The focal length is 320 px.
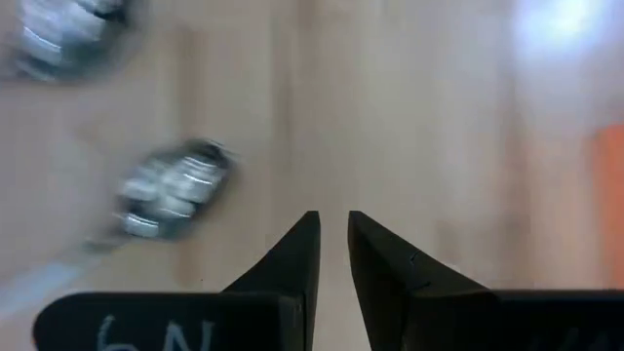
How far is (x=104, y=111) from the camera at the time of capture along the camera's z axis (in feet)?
0.42

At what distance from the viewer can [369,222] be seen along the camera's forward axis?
0.10 m

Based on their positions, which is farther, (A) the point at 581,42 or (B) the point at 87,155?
(A) the point at 581,42

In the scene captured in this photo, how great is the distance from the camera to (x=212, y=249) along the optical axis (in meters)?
0.13

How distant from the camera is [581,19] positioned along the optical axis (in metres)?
0.18

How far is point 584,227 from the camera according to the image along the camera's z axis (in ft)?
0.58

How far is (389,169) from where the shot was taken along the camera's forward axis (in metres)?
0.15

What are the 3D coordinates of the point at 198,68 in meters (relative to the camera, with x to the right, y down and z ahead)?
(-0.048, -0.044, 0.135)

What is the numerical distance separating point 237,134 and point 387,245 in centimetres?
8.5

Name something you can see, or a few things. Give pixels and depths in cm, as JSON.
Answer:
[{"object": "silver bowl", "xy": [174, 190], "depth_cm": 11.5}]

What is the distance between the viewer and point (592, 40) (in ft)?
0.60

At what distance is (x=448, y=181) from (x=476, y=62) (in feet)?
0.21

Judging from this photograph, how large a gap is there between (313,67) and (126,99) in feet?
0.27

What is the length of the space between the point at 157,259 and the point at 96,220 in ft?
0.09

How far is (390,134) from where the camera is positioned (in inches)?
6.03

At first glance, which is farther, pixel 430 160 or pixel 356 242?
pixel 430 160

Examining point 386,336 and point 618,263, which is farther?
point 618,263

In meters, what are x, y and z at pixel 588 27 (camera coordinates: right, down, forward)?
(0.161, -0.084, 0.182)
